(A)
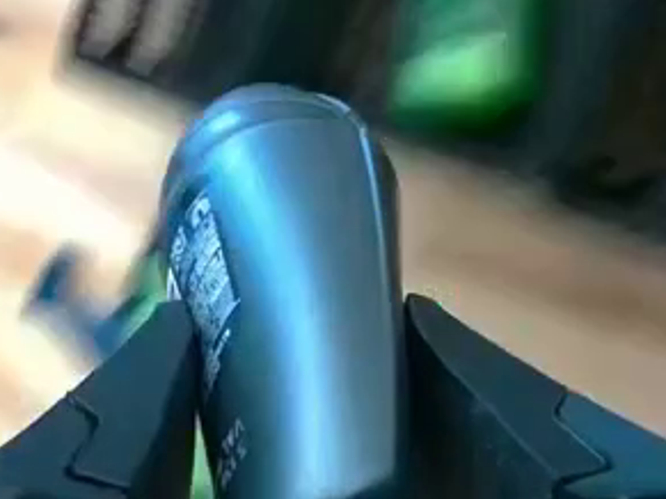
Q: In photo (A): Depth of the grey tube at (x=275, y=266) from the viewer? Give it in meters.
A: I'd estimate 0.092 metres.
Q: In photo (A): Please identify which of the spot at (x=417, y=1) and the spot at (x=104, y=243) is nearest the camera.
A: That's the spot at (x=417, y=1).
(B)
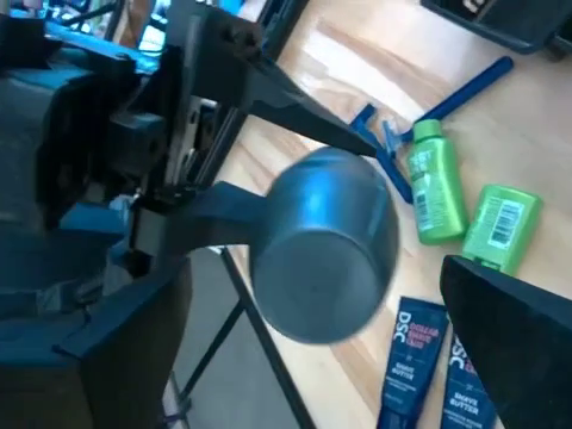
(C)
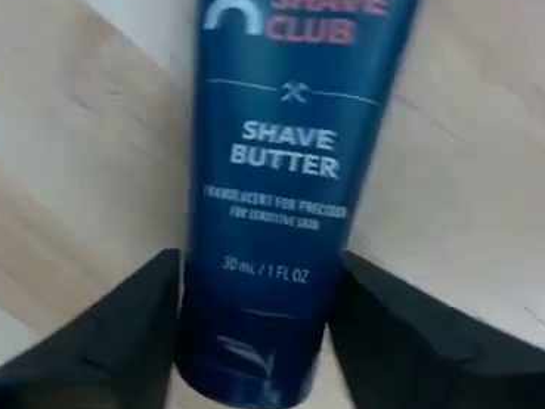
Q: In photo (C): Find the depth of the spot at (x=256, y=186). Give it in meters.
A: 0.081 metres.
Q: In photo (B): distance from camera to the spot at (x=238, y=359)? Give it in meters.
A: Its depth is about 0.480 metres.
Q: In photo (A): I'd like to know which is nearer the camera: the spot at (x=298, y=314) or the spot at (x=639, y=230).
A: Should be the spot at (x=298, y=314).
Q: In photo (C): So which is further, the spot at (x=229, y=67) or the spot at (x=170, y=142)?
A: The spot at (x=170, y=142) lies farther out.
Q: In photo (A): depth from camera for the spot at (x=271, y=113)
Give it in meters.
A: About 0.103 metres.
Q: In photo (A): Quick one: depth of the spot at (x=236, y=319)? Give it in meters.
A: 0.091 metres, roughly.
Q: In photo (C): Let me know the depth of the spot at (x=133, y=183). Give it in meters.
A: Estimated at 0.103 metres.
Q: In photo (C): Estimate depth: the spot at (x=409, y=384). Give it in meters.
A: 0.072 metres or so.
